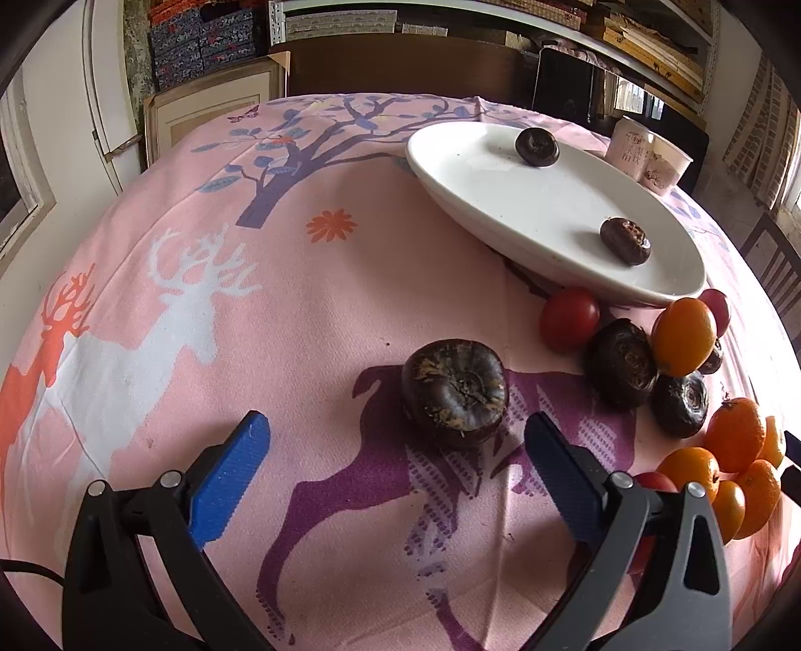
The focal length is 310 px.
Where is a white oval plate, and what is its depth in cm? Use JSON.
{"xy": [500, 200], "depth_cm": 20.5}
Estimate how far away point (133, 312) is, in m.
0.134
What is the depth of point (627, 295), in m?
0.113
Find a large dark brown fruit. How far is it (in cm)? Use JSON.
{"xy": [455, 397], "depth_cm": 10.0}
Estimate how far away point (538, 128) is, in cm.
24.2
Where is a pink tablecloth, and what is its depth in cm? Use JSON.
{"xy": [199, 300], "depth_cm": 14.6}
